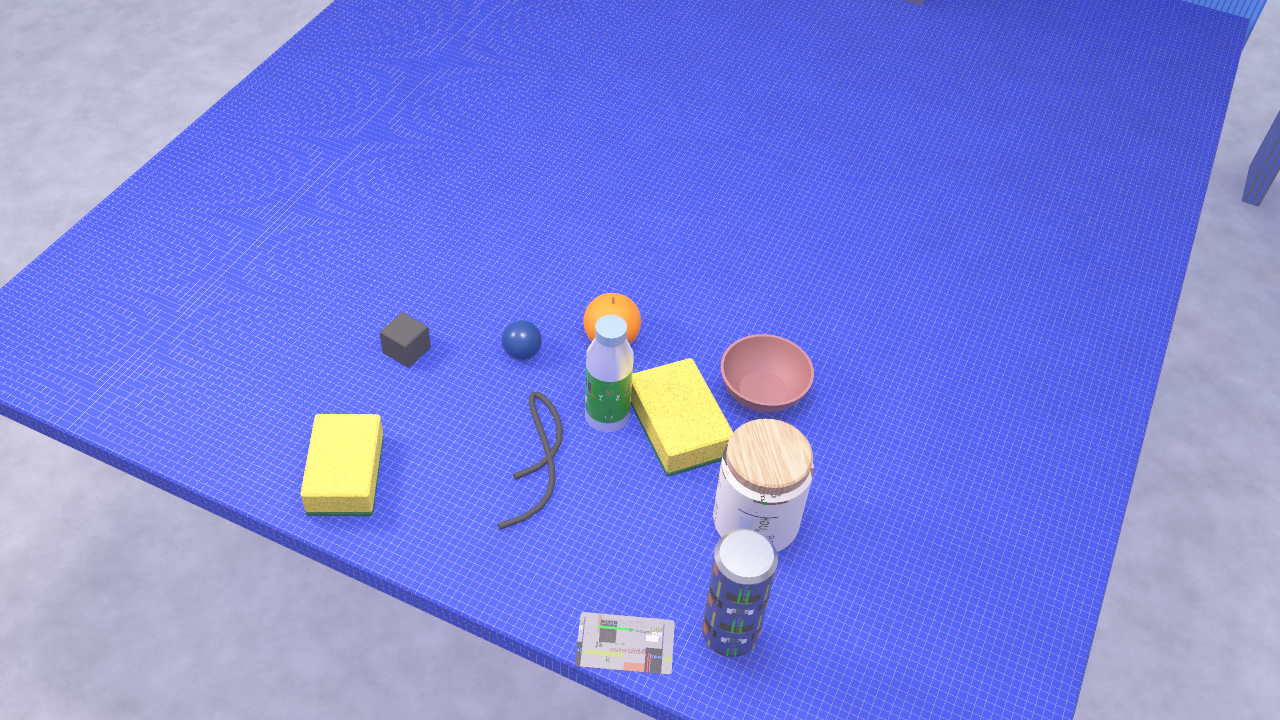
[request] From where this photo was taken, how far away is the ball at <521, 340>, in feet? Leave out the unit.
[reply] 4.3
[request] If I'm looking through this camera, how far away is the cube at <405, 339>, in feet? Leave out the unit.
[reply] 4.2
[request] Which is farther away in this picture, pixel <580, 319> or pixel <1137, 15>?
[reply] pixel <1137, 15>
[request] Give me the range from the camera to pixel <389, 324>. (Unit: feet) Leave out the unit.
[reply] 4.3
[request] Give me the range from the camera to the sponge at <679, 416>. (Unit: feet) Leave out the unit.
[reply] 4.1
